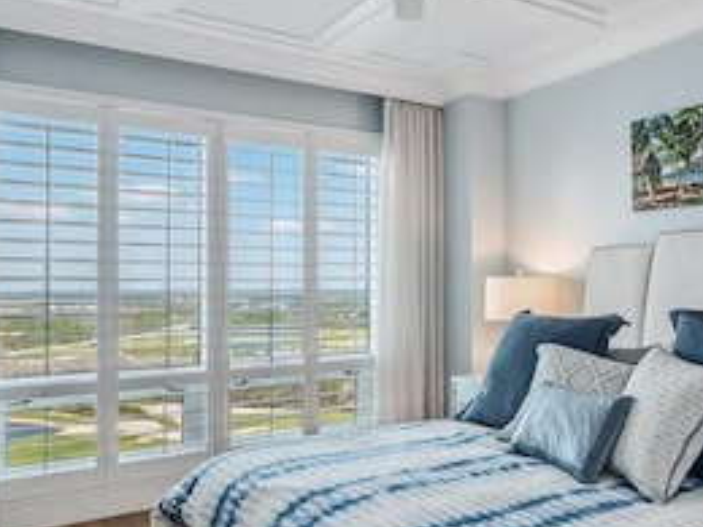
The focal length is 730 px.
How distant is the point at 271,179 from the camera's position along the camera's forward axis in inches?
185

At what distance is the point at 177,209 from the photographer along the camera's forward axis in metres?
4.49

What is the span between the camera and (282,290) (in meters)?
4.71

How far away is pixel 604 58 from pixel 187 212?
98.9 inches

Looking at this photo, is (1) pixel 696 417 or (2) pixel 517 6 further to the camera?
(2) pixel 517 6

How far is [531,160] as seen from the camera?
456 cm

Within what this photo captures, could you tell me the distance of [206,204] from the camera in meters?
4.57

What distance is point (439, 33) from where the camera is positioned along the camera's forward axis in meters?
4.06

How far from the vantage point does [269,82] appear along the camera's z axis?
470 centimetres

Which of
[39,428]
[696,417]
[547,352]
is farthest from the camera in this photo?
[39,428]

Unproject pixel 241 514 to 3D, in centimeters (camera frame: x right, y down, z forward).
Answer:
(-30, 75, 227)

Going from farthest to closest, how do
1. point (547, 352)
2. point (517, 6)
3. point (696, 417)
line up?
point (517, 6) > point (547, 352) > point (696, 417)

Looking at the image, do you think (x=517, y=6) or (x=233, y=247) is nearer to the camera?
(x=517, y=6)

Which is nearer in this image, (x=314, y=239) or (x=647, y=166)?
(x=647, y=166)

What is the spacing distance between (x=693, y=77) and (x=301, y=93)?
2406 millimetres

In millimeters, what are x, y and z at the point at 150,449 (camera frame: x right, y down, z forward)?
(-1061, 1056, 4453)

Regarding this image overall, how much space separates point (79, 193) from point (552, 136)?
2.63m

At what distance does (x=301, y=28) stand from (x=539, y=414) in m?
2.59

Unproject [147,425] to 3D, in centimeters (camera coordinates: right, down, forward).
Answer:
(-107, 91, 443)

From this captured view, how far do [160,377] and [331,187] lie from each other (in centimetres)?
151

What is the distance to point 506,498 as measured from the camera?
1.95 metres

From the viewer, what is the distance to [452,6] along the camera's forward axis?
12.1ft

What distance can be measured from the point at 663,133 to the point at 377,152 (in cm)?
201
